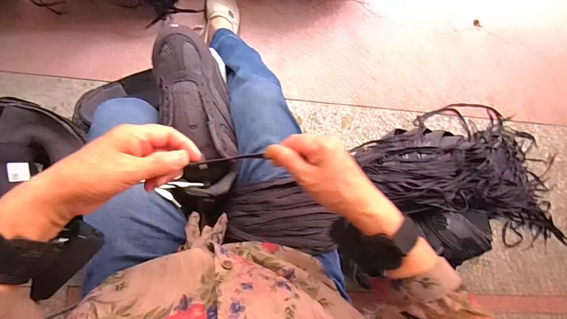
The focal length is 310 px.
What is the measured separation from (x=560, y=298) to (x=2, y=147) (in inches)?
58.82

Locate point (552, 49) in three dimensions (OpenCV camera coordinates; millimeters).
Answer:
(849, -348, 977)

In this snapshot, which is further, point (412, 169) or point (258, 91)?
point (412, 169)

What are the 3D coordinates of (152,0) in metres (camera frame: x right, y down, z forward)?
(-0.331, -0.401, 0.781)

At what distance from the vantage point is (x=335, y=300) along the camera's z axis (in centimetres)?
33.2

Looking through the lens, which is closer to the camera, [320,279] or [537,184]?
[320,279]

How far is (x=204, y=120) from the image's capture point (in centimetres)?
44.2

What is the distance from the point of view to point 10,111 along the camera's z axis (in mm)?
427

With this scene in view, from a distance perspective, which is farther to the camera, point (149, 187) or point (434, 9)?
point (434, 9)

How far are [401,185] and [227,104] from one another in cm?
44.8

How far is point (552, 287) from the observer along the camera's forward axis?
1003 millimetres

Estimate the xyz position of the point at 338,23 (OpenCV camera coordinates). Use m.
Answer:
(0.156, -0.387, 0.883)

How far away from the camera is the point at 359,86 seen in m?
0.893

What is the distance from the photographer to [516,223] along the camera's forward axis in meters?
0.960

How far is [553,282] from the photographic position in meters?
1.004

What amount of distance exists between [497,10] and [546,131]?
1.337 ft

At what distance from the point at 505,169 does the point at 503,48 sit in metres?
0.373

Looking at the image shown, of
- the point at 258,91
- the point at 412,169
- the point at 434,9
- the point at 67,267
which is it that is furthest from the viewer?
the point at 434,9

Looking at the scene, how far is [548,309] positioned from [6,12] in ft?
5.810

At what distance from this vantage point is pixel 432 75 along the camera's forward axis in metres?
0.928

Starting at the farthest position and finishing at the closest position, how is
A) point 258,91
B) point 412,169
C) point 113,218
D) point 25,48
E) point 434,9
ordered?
point 434,9
point 25,48
point 412,169
point 258,91
point 113,218

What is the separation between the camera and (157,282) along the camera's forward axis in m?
0.315

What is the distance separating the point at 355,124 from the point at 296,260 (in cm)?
59.7
